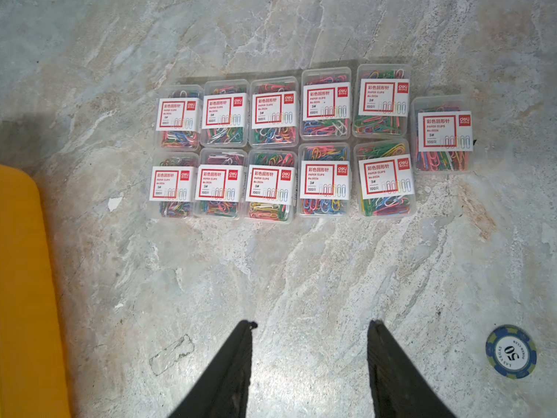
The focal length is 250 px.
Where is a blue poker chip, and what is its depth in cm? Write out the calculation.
Location: (511, 352)
Edges: (495, 369), (528, 334)
Size in pixels = sqrt((528 - 495)**2 + (369 - 334)**2) = 48 px
True size ~ 4.2 cm
Distance from the camera = focal length * true size / size in pixels = 250 * 4.2 / 48 = 21.9 cm
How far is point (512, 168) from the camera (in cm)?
24.4
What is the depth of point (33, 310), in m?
0.267
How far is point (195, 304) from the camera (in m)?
0.274
